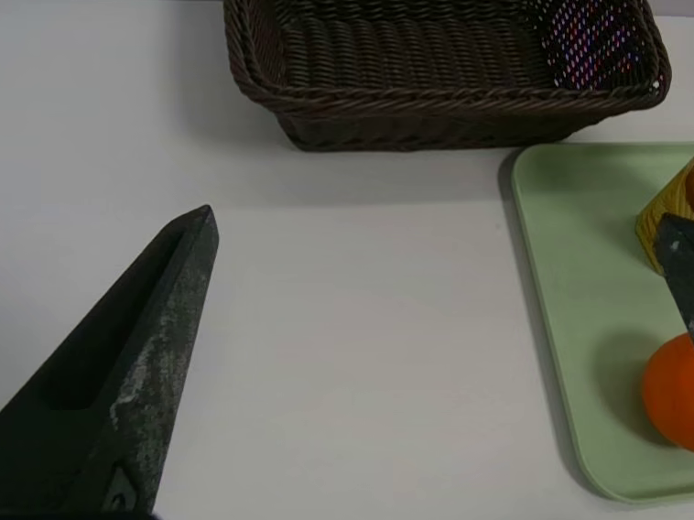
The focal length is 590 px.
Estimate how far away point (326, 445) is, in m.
0.356
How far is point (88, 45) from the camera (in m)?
0.469
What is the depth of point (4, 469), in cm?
6.6
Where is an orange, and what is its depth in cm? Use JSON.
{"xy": [679, 398], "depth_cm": 34.0}
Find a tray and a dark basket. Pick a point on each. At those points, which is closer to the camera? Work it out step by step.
Tray: at (586, 185), depth ≈ 46.8 cm
Dark basket: at (439, 29), depth ≈ 52.1 cm
Comparison: 46.8 < 52.1
Closer to the camera: tray
